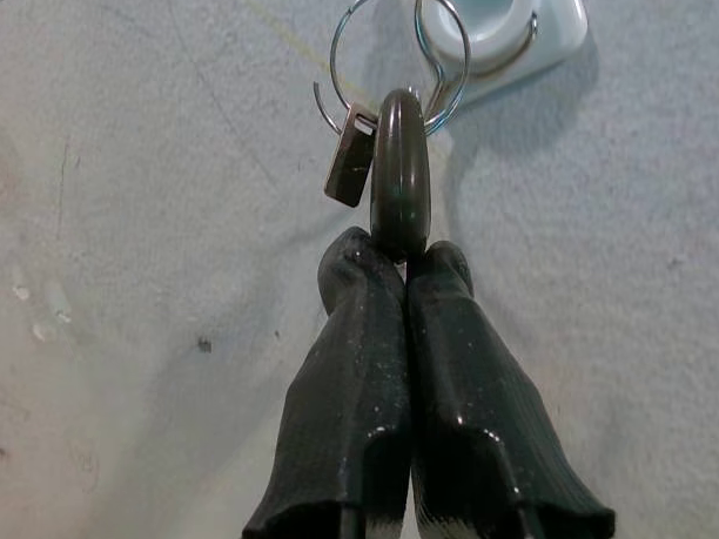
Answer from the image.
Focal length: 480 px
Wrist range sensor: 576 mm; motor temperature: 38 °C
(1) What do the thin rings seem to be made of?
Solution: Shiny silver metal
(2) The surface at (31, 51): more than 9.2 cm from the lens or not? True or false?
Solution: True.
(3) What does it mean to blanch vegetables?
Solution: Boil briefly, then cool in ice water
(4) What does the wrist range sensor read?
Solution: The wrist range sensor reads 576 mm.
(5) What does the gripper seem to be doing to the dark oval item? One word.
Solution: Grasping
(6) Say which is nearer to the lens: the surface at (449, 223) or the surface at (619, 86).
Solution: surface at (619, 86)
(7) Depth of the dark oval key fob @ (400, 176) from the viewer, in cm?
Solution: 9.3
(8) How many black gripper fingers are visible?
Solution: There are two black gripper fingers.
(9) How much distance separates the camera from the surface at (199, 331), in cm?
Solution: 20.9
